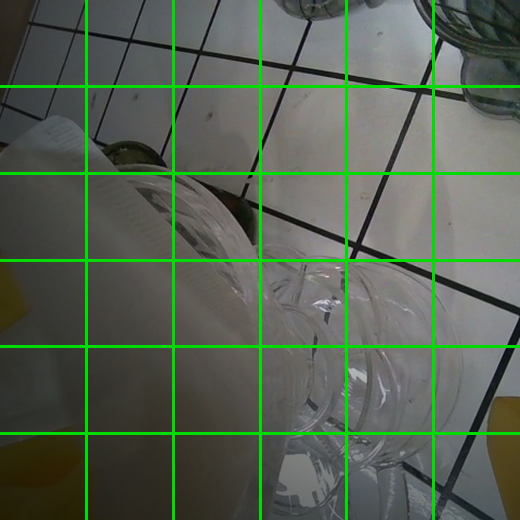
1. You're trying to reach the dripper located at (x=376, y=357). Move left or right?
Right
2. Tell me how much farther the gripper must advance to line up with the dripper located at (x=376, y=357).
~12.5 centimetres
